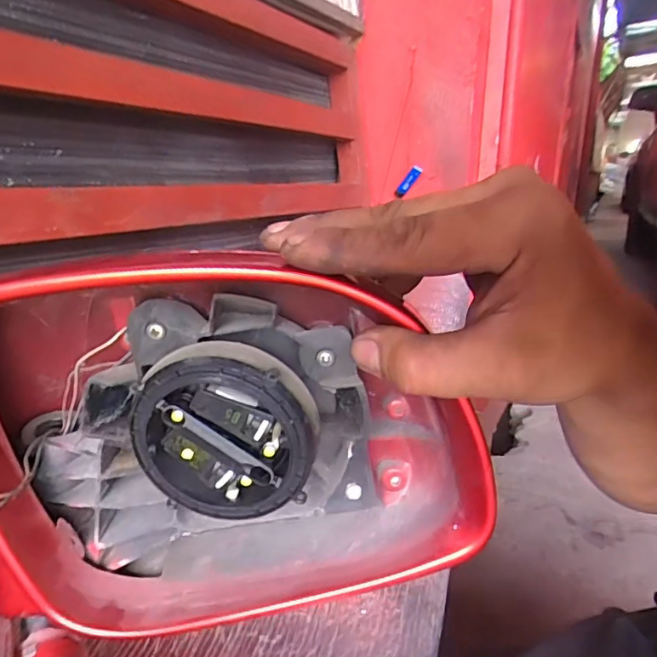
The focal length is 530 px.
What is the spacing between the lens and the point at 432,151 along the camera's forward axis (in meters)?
1.19

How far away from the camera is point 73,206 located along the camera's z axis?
53.0 cm

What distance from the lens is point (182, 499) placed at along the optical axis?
0.24m

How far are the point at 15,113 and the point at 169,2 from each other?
0.923 feet

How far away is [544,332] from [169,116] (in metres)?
0.66

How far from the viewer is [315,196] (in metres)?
0.98

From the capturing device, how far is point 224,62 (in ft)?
2.79

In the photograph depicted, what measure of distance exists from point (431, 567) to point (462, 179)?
1169mm

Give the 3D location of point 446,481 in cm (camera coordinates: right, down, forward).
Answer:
(5.6, 7.3, 25.1)

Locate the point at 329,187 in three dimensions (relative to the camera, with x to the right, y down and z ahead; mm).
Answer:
(3, -276, 1036)

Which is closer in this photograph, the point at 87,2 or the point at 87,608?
the point at 87,608

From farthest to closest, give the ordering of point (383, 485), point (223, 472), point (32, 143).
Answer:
point (32, 143), point (383, 485), point (223, 472)

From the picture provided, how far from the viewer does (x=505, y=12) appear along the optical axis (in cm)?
117.0

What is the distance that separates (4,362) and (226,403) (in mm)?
150

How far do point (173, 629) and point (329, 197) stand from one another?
87.9 cm

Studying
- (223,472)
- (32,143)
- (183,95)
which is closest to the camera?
(223,472)

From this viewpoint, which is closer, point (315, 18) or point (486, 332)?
point (486, 332)

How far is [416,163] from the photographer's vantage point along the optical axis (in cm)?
118.2

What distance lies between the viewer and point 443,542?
237 mm

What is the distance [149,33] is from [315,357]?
65.7cm

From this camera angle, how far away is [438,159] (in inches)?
46.94

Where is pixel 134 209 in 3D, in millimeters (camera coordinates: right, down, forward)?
(-226, -139, 617)

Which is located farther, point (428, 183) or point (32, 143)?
point (428, 183)
